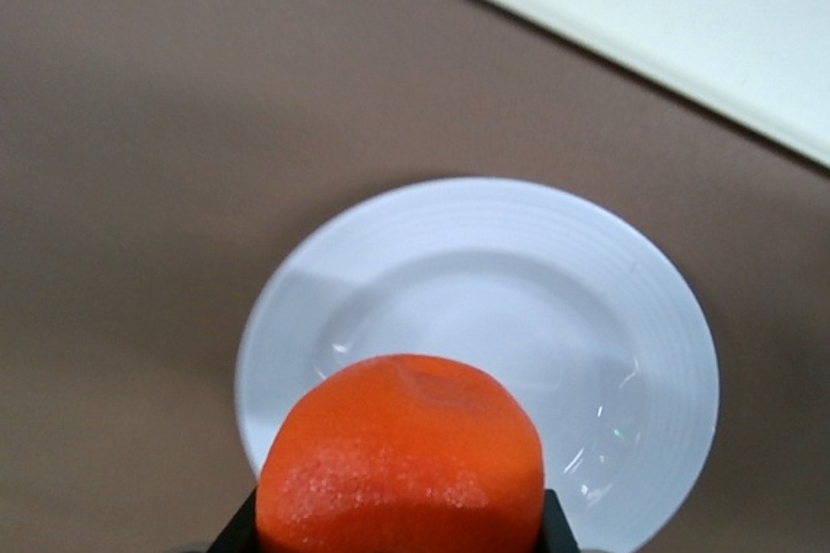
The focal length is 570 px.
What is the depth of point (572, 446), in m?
0.275
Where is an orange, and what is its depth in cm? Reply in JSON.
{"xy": [399, 494], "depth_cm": 11.8}
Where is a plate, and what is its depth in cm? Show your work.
Pixel: (513, 278)
Endpoints: (259, 297), (716, 401)
Apparent span = sqrt((716 - 259)**2 + (401 - 297)**2) = 469 px
Real span ~ 20.5 cm
Depth = focal length * real span / apparent span = 570 * 20.5 / 469 = 24.9 cm
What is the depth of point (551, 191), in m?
0.222
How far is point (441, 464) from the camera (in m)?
0.121
